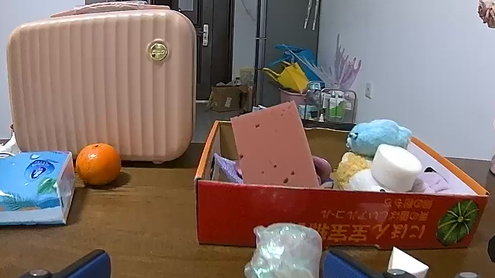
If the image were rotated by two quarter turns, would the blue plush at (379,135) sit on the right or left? left
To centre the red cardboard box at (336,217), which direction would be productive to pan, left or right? right
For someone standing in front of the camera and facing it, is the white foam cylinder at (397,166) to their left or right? left
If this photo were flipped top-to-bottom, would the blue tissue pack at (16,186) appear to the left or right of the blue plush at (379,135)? left
